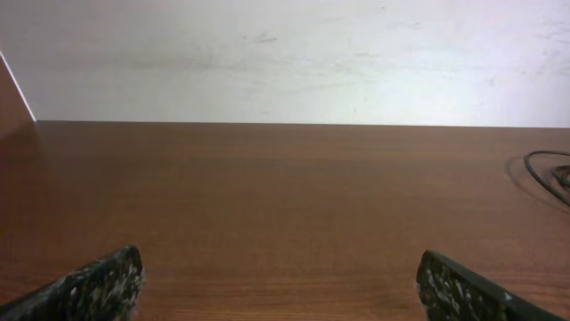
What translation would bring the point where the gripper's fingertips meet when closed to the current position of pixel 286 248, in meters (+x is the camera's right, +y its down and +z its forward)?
(0.001, 0.064, 0.230)

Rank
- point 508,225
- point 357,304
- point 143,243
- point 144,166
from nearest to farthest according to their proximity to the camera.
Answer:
point 357,304 → point 143,243 → point 508,225 → point 144,166

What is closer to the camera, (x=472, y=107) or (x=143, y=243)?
(x=143, y=243)

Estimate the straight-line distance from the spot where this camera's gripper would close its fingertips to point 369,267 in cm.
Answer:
24.0

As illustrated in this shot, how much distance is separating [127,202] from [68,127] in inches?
13.60

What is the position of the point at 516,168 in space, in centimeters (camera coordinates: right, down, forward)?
(38.4, 1.3, 47.7)

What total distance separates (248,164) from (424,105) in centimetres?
39.3

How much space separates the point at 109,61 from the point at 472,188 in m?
0.684

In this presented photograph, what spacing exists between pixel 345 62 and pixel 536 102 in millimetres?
414

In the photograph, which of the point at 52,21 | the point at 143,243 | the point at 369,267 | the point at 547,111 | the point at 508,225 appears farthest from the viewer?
the point at 547,111

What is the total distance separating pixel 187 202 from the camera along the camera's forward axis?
1.285ft

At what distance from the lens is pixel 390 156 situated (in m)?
0.508

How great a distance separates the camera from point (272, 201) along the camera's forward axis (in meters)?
0.398

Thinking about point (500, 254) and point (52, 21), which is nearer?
point (500, 254)

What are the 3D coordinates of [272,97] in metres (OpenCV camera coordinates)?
(-0.027, -0.131, 0.598)

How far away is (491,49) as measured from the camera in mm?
546

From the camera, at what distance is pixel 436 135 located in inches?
22.91

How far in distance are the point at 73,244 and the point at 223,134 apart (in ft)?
1.039

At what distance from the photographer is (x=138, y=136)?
563 millimetres

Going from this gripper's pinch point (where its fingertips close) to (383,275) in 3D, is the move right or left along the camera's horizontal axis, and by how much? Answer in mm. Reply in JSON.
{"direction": "right", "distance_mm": 101}

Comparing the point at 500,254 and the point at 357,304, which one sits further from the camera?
the point at 500,254

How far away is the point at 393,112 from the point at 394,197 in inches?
10.49

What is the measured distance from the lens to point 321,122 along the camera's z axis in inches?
24.56

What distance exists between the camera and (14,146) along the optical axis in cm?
52.5

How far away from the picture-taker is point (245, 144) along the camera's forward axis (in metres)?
0.542

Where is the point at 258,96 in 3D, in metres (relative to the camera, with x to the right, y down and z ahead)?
(-0.056, -0.133, 0.597)

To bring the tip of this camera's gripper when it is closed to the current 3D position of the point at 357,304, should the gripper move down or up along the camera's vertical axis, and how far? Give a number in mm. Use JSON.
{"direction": "down", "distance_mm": 99}
